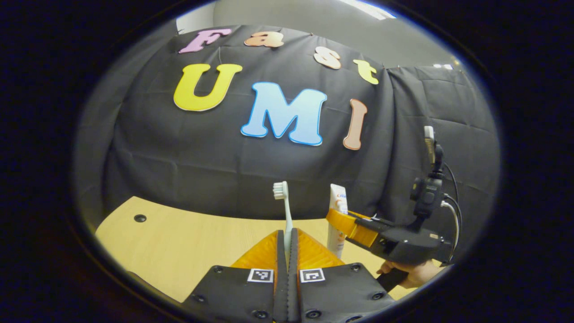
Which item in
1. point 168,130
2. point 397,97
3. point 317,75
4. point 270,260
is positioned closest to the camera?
point 270,260

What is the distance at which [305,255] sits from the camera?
0.250ft

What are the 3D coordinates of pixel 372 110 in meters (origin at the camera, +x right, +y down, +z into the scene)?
(0.605, -0.422, 0.807)

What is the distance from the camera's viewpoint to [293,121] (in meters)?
0.692

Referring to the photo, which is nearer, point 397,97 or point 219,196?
point 219,196

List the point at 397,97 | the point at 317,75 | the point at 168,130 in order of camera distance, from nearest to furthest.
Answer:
the point at 168,130
the point at 317,75
the point at 397,97

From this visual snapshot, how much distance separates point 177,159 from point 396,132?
142.6 centimetres

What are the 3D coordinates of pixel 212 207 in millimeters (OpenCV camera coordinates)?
(-380, 253, 619)

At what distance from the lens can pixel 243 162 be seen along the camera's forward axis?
2.131ft

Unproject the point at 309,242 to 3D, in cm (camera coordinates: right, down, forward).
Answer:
(1.8, 7.2, 9.6)

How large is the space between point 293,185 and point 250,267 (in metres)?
0.654

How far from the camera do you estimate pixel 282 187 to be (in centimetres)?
17.0

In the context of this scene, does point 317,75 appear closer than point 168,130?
No

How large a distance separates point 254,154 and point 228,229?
15.53 inches

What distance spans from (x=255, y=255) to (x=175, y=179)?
28.09 inches

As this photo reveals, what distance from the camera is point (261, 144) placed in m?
0.665

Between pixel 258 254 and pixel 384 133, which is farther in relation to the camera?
pixel 384 133

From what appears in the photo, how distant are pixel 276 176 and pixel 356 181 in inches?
19.81

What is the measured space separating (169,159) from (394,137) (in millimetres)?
1459

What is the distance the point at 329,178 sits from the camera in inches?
29.96

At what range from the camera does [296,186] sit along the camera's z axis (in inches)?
28.28

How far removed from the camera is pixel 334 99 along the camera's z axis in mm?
719

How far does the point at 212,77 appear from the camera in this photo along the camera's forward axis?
56.2cm
